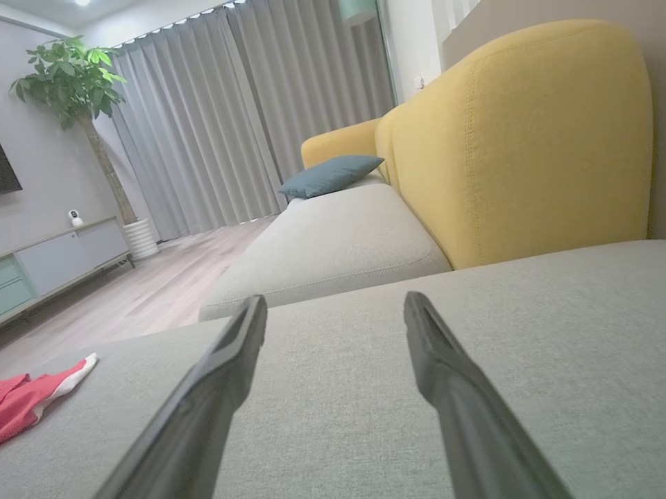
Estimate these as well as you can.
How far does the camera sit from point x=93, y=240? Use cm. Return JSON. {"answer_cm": 267}
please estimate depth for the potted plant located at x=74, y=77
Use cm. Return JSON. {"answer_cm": 285}
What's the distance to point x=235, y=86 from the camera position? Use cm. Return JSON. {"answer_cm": 362}
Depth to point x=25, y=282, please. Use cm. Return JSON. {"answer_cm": 206}
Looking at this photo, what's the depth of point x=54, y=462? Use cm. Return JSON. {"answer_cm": 29}
